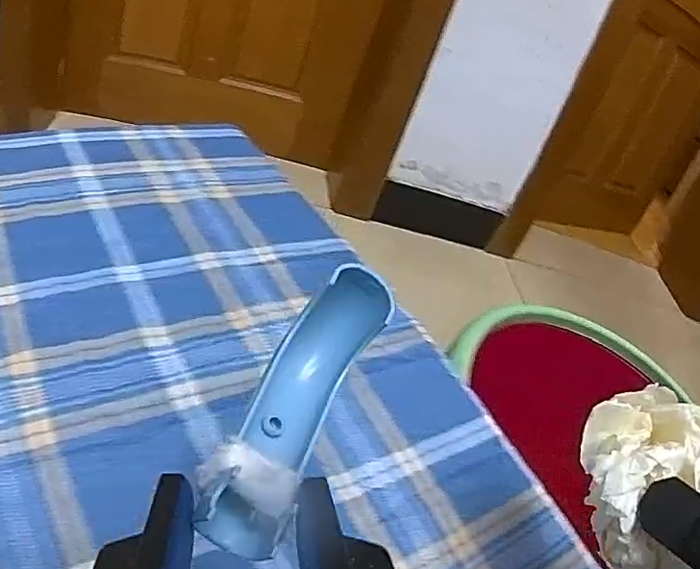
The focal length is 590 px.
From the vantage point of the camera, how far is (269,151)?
5.259 feet

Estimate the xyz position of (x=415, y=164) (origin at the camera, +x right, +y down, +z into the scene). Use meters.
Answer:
(0.167, -0.296, 1.442)

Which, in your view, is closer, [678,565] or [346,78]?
[678,565]

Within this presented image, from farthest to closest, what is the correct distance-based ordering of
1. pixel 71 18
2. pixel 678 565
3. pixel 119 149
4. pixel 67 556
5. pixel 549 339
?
pixel 71 18 → pixel 549 339 → pixel 119 149 → pixel 67 556 → pixel 678 565

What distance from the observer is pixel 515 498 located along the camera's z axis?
271 millimetres

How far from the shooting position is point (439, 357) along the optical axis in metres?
0.331

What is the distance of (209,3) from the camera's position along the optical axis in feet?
4.381

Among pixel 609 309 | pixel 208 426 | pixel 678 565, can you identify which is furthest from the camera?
pixel 609 309

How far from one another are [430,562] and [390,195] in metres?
1.303

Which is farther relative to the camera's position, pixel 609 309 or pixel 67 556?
pixel 609 309

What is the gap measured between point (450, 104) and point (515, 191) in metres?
0.314

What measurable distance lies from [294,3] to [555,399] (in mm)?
1265

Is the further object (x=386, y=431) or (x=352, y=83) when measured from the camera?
(x=352, y=83)

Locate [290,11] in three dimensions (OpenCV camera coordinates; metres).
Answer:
(-0.125, -0.687, 1.366)

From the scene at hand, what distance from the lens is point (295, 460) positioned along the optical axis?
12.7 cm

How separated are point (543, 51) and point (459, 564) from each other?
1.292 metres

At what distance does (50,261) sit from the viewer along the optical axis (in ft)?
0.927

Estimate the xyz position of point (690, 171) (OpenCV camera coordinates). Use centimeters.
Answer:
(142.4, -48.9, 213.0)

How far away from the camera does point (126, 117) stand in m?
1.496

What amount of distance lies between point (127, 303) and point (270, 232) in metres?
0.116

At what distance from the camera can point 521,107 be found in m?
1.353

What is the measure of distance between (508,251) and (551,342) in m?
1.217

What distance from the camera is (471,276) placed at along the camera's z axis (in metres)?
1.485
